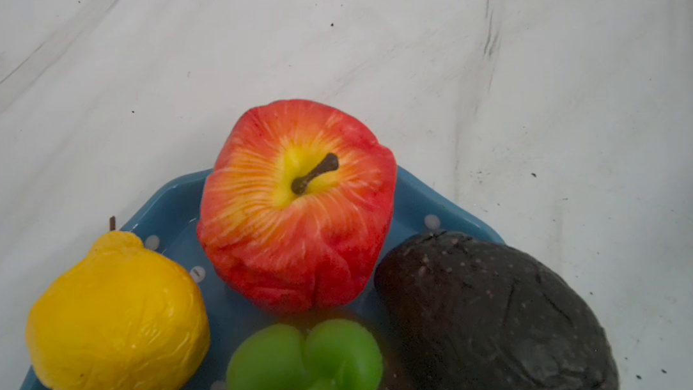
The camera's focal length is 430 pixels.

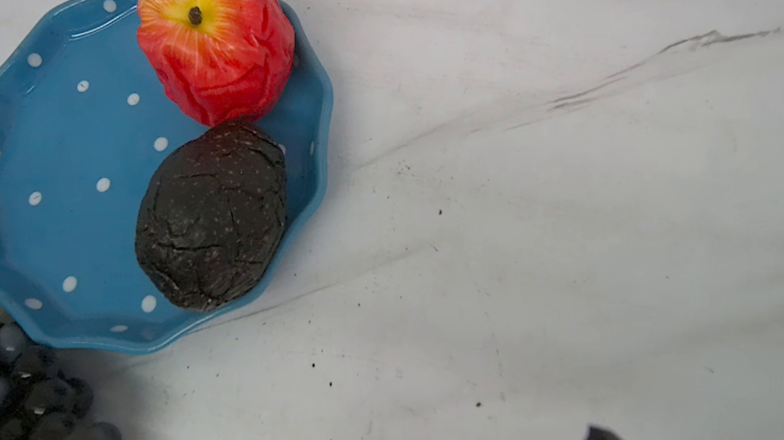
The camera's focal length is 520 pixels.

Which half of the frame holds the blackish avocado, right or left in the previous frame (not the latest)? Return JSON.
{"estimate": "right"}
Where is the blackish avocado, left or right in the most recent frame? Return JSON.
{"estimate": "left"}
